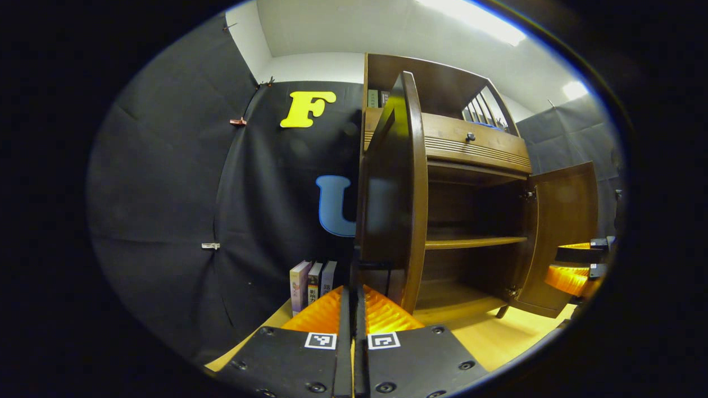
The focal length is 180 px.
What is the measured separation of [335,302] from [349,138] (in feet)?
2.787

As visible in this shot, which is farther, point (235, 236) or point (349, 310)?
point (235, 236)

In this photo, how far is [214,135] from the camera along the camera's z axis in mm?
607

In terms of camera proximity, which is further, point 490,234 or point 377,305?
point 490,234

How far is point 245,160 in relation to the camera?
2.527 feet

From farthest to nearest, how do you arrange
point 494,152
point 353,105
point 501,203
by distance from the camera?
point 353,105 > point 501,203 > point 494,152

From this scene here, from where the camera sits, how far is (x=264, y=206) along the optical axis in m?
0.758

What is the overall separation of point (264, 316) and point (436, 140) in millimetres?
1135

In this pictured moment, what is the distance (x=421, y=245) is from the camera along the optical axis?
0.120 meters

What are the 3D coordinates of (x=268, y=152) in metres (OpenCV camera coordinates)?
(-0.425, -0.262, 0.796)

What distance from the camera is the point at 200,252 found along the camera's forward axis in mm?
518

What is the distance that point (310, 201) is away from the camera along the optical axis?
2.588 feet

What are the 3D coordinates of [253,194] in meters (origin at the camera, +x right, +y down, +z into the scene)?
(-0.474, -0.026, 0.757)

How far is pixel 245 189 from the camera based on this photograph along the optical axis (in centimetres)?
75.4

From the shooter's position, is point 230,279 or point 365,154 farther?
point 230,279

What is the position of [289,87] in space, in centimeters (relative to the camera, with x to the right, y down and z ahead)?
(-40.5, -81.6, 88.7)

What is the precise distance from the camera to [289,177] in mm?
792

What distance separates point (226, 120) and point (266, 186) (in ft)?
1.547

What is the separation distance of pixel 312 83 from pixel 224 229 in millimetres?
1087

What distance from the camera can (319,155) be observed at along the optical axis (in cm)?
82.0

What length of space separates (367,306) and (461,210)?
30.69 inches

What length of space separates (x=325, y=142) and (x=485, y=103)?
845 millimetres

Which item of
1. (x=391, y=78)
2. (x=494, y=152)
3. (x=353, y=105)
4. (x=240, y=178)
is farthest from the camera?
(x=353, y=105)
